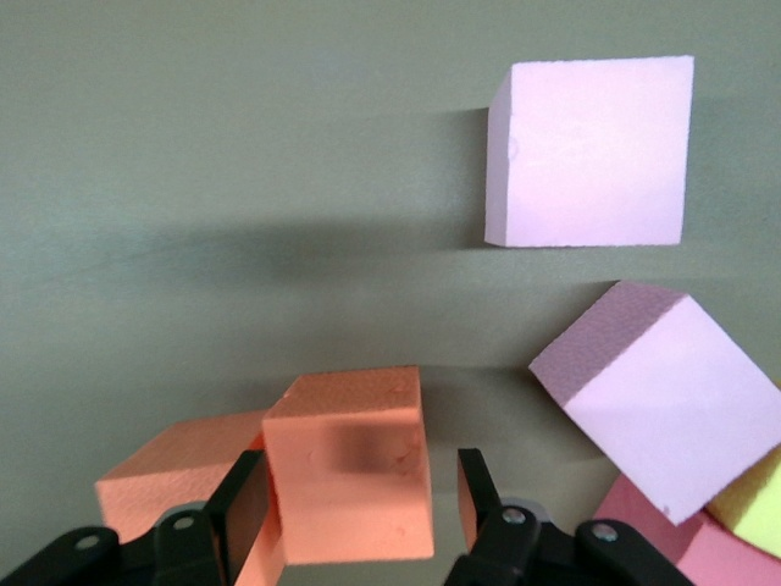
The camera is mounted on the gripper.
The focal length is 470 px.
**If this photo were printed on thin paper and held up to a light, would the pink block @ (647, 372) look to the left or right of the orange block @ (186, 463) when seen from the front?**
Right.

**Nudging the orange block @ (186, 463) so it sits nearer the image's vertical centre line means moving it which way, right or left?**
Right.

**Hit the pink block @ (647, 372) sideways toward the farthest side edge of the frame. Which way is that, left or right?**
Left.

